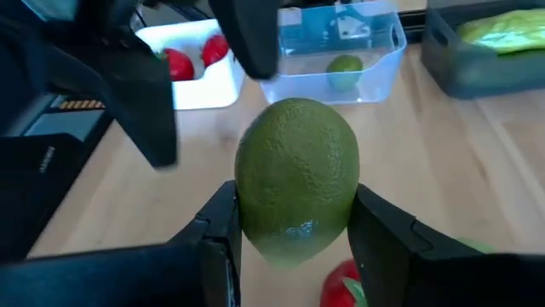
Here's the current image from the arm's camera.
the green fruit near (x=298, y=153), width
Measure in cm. approximately 4.1 cm
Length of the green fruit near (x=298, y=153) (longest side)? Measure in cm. approximately 6.0 cm
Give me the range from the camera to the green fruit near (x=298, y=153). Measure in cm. approximately 8.7 cm
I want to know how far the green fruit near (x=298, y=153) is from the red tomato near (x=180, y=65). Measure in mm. approximately 386 mm
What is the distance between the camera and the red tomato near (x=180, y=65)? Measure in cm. approximately 41.8 cm
